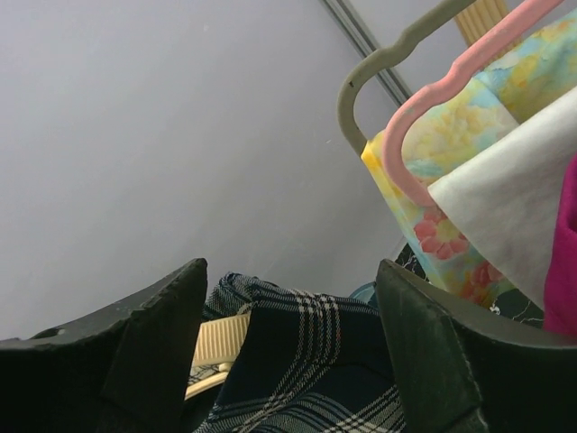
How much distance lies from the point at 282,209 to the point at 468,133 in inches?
19.77

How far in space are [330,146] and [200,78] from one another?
28.2 centimetres

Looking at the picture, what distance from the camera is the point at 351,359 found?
0.191m

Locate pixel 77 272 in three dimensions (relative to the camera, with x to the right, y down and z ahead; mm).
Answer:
(-347, 85, 565)

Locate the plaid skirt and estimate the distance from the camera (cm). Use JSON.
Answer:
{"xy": [302, 356], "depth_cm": 18.2}

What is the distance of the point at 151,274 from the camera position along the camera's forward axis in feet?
2.030

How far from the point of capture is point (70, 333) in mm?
73

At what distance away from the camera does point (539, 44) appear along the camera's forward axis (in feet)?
0.691

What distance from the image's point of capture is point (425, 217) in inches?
9.33

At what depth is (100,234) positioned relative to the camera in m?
0.569

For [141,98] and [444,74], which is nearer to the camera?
[141,98]

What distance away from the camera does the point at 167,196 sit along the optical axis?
0.604 metres

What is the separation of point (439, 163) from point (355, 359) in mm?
132

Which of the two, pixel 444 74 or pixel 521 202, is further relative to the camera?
pixel 444 74

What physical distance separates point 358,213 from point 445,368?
0.717m

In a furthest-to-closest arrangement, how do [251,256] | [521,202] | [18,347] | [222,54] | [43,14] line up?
[251,256] > [222,54] > [43,14] > [521,202] > [18,347]

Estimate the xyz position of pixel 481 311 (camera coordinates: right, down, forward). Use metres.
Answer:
(0.048, 0.023, 0.088)

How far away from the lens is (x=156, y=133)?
0.577m
